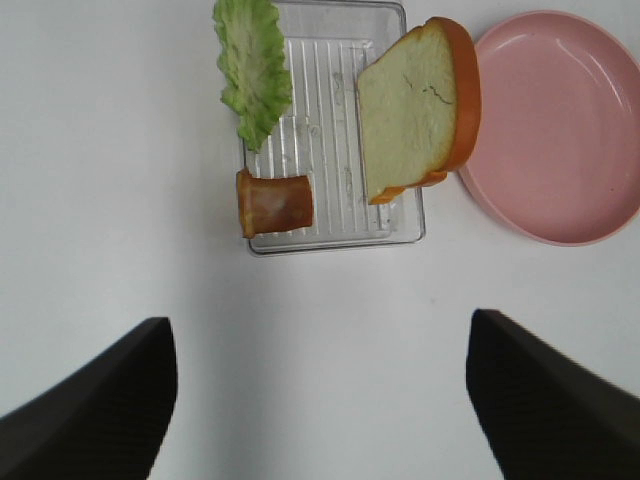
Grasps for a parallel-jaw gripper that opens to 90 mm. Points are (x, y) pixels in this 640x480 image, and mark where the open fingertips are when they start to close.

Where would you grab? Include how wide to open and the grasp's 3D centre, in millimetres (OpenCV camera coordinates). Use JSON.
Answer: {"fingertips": [[222, 209], [262, 206]], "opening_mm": 30, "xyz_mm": [-55, -7, 361]}

